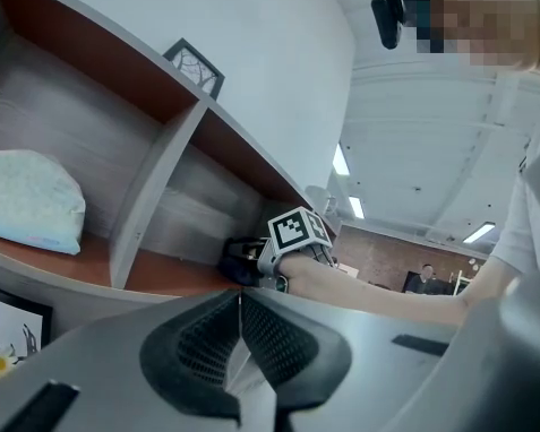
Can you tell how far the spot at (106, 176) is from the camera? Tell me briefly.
Approximately 173 millimeters.
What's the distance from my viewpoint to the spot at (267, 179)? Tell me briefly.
Approximately 304 millimeters.
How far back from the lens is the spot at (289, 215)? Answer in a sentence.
It's about 293 millimeters away.
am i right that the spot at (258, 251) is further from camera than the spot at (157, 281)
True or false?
True.
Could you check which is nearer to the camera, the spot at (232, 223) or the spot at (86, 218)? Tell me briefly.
Should be the spot at (86, 218).
